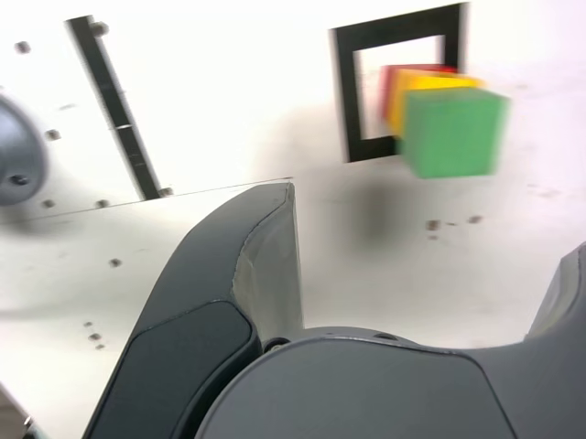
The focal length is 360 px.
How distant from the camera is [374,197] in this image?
32.8 centimetres

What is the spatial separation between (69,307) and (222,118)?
0.281m

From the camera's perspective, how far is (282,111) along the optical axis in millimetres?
291

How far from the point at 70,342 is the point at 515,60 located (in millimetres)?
531

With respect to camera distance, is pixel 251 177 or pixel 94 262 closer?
pixel 251 177

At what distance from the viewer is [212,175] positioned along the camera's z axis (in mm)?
317

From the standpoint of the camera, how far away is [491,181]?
0.320 meters

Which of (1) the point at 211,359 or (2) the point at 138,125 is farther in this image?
(2) the point at 138,125

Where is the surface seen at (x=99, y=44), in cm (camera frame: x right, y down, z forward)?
(-14.4, -13.3, 26.7)

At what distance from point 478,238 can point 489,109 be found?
0.211m

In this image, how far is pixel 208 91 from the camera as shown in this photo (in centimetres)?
28.4

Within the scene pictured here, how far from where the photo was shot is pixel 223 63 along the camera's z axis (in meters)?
0.274

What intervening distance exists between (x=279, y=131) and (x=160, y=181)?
4.59 inches

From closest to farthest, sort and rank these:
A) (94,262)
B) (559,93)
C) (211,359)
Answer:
(211,359)
(559,93)
(94,262)

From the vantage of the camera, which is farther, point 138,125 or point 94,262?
point 94,262

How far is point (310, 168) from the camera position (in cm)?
31.4

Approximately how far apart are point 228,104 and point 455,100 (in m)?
0.177

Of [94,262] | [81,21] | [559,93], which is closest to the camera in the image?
[81,21]

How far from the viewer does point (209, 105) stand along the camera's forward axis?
289 millimetres

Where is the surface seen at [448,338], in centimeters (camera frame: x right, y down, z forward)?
(18.5, 13.9, 41.6)

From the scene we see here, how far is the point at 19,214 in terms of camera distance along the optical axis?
13.26 inches

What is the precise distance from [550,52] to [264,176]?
243mm

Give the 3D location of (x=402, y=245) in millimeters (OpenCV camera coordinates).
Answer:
(111, 25, 353)
